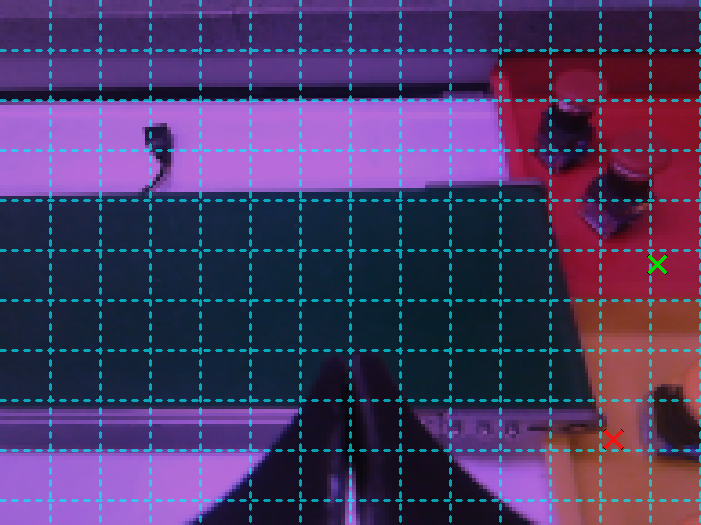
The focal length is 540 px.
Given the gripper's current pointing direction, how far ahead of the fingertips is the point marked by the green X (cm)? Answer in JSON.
{"estimate_cm": 26.5}
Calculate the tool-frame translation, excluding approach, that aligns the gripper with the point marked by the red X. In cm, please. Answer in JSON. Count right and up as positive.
{"right_cm": 15.4, "up_cm": -14.8}
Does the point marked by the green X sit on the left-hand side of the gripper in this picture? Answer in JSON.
{"estimate": false}
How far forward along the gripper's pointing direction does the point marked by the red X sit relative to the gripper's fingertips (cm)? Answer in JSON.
{"estimate_cm": 16.6}
